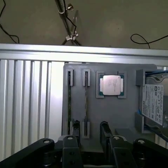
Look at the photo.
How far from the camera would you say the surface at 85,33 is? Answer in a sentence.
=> It's roughly 116.9 centimeters from the lens.
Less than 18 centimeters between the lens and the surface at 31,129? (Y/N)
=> N.
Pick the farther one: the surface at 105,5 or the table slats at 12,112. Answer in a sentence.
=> The surface at 105,5 is further.
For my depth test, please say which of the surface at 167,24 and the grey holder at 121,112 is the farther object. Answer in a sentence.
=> It would be the surface at 167,24.
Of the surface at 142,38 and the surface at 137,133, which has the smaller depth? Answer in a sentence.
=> That would be the surface at 137,133.
